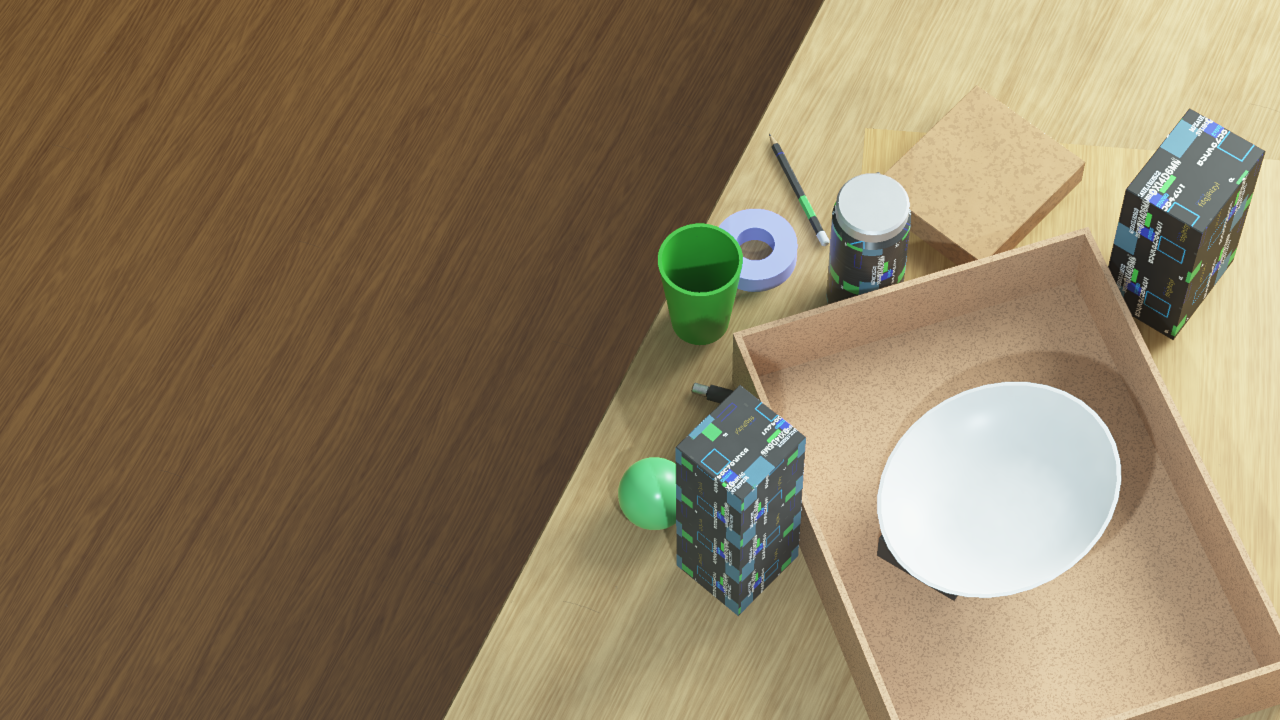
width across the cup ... 0.06m
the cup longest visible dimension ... 0.10m
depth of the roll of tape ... 2.47m
